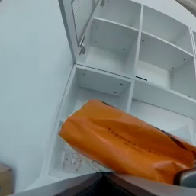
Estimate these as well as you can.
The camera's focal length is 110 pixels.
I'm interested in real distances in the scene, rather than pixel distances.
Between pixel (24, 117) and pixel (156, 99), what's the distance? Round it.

Looks like 84 centimeters.

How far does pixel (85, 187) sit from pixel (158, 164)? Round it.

6 centimeters or so.

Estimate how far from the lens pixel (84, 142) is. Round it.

Around 11 centimeters.

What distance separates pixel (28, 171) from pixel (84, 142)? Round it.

About 76 centimeters, straight-line.

